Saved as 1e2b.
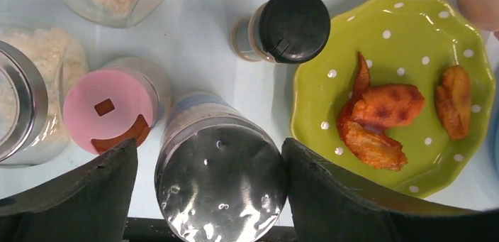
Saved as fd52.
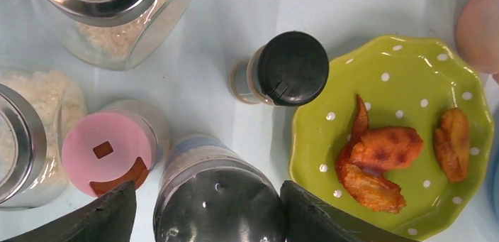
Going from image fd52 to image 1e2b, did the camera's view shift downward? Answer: Yes.
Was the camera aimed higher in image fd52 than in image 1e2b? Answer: Yes.
